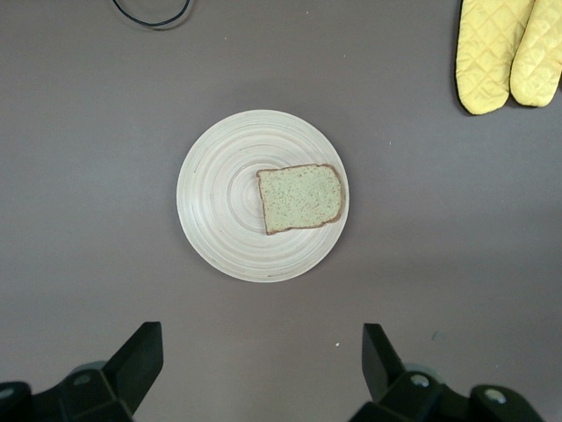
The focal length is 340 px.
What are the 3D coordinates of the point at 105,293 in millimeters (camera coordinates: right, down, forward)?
(-337, 148, 640)

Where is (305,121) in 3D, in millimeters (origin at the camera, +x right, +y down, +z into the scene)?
(37, -161, 589)

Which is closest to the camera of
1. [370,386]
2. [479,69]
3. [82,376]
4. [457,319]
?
[82,376]

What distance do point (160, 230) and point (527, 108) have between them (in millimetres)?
725

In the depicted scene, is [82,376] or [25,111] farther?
[25,111]

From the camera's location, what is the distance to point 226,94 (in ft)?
2.06

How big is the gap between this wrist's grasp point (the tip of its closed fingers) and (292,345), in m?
0.52

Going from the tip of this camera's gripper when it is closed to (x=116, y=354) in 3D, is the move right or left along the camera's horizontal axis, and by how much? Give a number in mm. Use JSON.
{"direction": "left", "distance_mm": 50}

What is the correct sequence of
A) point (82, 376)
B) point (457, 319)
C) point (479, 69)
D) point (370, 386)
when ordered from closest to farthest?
point (82, 376)
point (370, 386)
point (479, 69)
point (457, 319)

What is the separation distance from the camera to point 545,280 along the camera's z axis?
0.65 meters

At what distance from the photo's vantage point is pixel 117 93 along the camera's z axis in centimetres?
62.0

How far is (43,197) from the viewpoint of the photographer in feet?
2.06

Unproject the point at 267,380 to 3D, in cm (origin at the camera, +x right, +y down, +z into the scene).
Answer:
(-3.2, 31.9, 65.4)

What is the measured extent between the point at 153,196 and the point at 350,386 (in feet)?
1.72

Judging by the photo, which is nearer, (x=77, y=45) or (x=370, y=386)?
(x=370, y=386)

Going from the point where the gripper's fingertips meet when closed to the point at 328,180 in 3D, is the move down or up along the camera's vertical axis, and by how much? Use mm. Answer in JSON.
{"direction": "up", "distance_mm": 121}

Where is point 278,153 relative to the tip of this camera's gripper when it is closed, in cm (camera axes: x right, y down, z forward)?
(0.1, -17.2, 44.5)

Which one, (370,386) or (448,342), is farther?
(448,342)

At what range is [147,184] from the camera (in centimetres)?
63.3

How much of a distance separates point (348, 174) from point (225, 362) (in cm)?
42.8

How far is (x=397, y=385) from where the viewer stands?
10.4 cm

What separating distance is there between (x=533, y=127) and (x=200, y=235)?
650 millimetres

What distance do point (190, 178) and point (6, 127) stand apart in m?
0.36

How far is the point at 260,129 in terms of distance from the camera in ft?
1.96

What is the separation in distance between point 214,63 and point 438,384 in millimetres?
638

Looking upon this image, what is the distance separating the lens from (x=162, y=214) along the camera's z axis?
2.091 feet

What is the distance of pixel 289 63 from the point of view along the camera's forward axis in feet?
2.05
